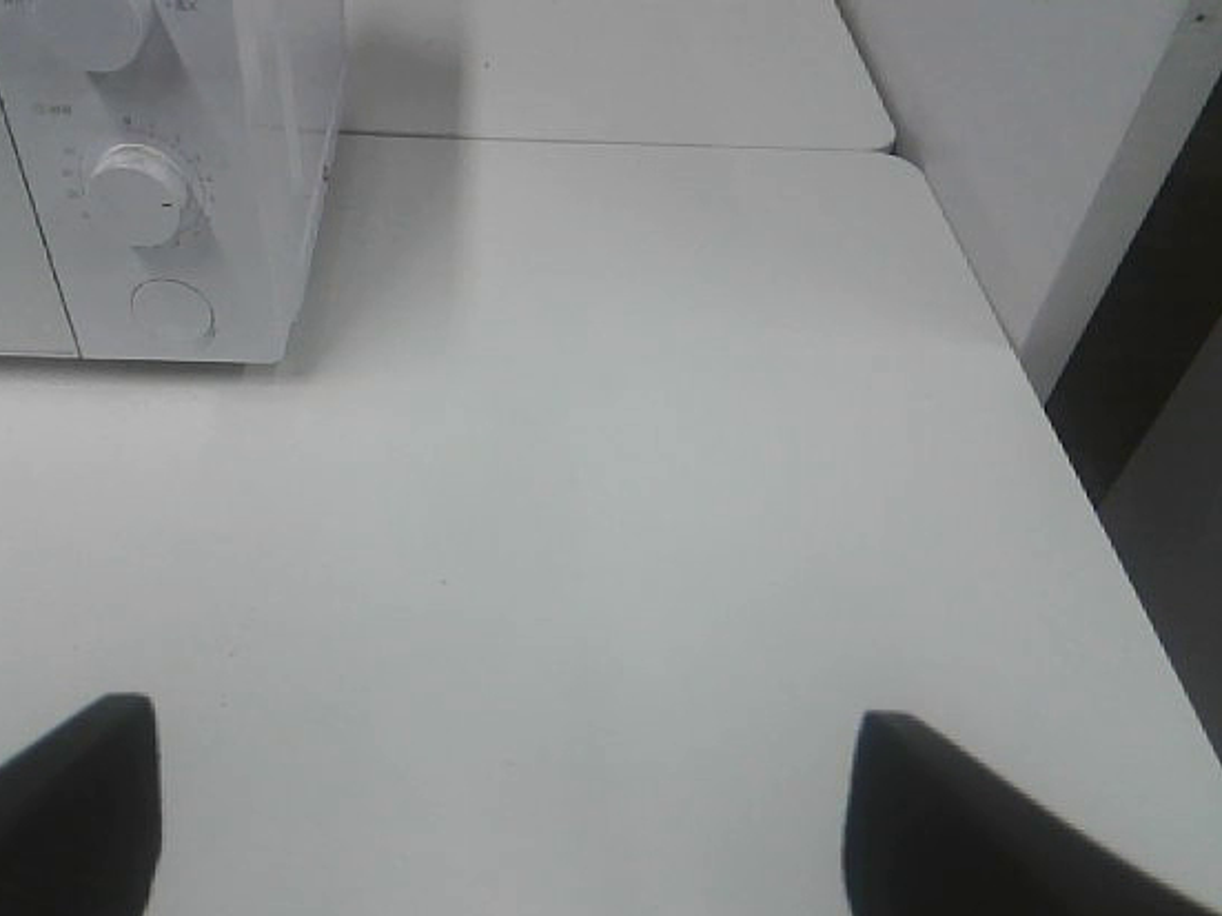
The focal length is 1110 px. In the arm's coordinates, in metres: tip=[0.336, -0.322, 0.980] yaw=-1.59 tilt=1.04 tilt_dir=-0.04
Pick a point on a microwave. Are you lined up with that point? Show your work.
Microwave: pixel (231, 180)
Where the gripper would land if lowered straight down: below the picture
Gap right in the picture ~ -0.101 m
Gap up in the picture ~ 0.328 m
Picture right, in the arm's axes = (cos(yaw), sin(yaw)) = (cos(-1.59), sin(-1.59)) = (-0.019, -1.000)
Picture up, in the arm's axes = (-sin(yaw), cos(yaw)) = (1.000, -0.019)
Move = gap right * picture right + gap up * picture up = -0.101 * (-0.019, -1.000) + 0.328 * (1.000, -0.019) = (0.330, 0.095) m
New position = tip + move = (0.336, -0.322) + (0.330, 0.095) = (0.666, -0.227) m
Length of the move = sqrt(0.330**2 + 0.095**2) = 0.343 m
Lined up (within 0.02 m)? 0.343 >= 0.02, so no
